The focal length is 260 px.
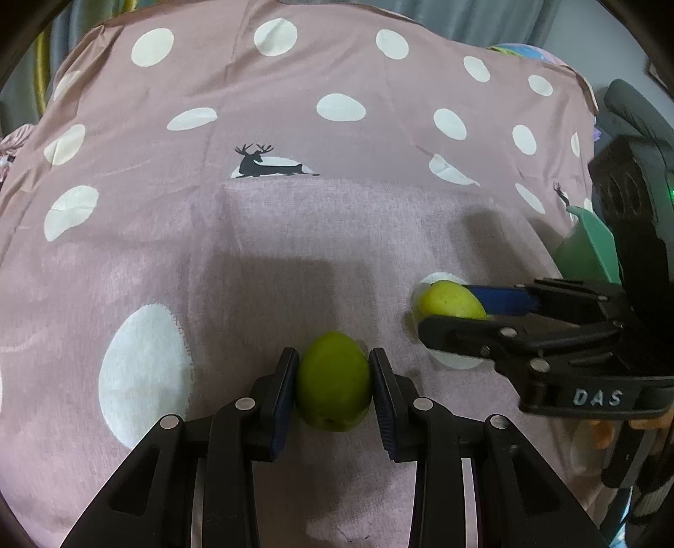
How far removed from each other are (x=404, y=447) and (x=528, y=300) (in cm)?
12.7

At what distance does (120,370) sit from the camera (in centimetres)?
8.8

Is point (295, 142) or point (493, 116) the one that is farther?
point (493, 116)

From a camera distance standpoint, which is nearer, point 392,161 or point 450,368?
point 450,368

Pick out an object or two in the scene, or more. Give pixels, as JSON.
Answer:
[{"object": "green container", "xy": [590, 248]}]

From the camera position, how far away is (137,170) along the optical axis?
177mm

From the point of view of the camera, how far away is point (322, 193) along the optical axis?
0.530 feet

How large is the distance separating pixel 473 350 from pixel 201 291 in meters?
0.126

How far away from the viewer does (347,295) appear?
0.491 feet

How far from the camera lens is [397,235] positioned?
6.85 inches

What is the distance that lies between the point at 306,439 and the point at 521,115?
0.655 metres

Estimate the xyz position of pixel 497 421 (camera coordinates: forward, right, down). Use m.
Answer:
(0.063, 0.052, 0.043)

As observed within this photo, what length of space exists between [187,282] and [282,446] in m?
0.083

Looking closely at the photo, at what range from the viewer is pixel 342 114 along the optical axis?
0.293 meters

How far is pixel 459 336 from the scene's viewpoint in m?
0.111

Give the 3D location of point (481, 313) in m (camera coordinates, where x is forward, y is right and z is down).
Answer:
(0.132, 0.085, 0.015)

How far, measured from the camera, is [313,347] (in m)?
0.108

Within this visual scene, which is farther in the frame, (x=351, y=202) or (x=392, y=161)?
(x=392, y=161)
